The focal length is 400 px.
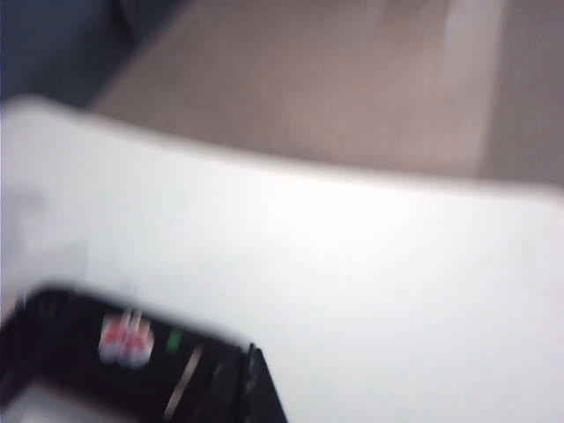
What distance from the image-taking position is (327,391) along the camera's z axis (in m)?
0.309

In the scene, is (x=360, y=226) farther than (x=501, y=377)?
Yes

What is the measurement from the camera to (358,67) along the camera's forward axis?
5.716ft

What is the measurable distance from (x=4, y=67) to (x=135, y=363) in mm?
1598

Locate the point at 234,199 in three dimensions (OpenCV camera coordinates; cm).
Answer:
(-5.5, -1.1, 42.2)

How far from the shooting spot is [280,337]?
0.336 meters

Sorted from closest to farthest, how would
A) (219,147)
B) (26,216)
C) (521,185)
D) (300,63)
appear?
(26,216) < (521,185) < (219,147) < (300,63)

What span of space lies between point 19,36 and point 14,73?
136mm

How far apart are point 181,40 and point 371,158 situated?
3.919 ft

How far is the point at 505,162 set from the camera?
137.7 cm

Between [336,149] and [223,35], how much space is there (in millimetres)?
954

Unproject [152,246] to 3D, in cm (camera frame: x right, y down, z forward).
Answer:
(-13.3, 3.6, 39.9)

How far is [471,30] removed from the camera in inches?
71.11

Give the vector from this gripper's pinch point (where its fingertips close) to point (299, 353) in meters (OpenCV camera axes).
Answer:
(0.019, 0.080, 0.231)

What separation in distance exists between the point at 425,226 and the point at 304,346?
0.526ft

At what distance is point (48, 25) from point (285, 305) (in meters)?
1.737

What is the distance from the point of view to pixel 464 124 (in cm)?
149.2

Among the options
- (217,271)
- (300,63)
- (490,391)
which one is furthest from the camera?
(300,63)

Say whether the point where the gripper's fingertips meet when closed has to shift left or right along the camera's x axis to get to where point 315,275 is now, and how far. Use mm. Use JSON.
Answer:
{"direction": "right", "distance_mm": 35}

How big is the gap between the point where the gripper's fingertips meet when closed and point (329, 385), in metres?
0.240

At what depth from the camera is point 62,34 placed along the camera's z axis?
164.0cm

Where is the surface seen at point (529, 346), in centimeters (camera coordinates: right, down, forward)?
(18.7, 10.6, 31.1)

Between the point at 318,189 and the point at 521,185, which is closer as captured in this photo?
the point at 318,189

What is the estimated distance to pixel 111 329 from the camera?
324 mm

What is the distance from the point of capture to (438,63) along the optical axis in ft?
5.576

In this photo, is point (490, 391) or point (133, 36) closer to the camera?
point (490, 391)

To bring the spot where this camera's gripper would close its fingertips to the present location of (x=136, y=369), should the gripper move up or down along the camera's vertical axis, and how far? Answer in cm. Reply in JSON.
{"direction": "down", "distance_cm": 8.3}
